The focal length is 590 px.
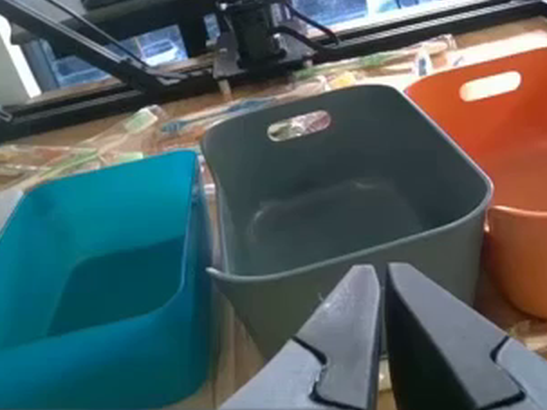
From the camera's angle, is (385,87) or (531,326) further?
(385,87)

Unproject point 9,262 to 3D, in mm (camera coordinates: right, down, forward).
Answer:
(-166, 36, 390)

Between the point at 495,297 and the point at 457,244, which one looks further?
the point at 495,297

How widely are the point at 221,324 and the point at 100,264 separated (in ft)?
0.47

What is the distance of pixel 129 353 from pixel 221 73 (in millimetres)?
496

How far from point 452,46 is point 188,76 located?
0.33 metres

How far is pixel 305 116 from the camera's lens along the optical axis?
43.8 cm

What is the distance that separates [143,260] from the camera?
44.9 cm

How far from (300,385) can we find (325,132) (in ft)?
1.23

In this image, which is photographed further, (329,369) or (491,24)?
(491,24)

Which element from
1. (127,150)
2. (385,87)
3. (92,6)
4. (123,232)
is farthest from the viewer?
(92,6)

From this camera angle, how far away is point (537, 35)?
2.189 ft

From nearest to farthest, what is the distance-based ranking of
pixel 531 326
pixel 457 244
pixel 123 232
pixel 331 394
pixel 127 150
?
pixel 331 394
pixel 457 244
pixel 531 326
pixel 123 232
pixel 127 150

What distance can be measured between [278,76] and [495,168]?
0.37 m

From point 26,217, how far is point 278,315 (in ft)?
0.79

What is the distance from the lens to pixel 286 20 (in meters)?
0.75

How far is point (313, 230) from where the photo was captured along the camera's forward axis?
415mm

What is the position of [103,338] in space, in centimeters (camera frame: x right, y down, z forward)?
(-7.7, 6.1, 27.8)

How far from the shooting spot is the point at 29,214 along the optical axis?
1.415 ft

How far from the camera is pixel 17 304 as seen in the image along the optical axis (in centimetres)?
38.3

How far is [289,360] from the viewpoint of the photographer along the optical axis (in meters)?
0.07

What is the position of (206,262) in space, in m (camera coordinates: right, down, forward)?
(-0.039, 0.034, 0.358)

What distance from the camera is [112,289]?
42.7cm
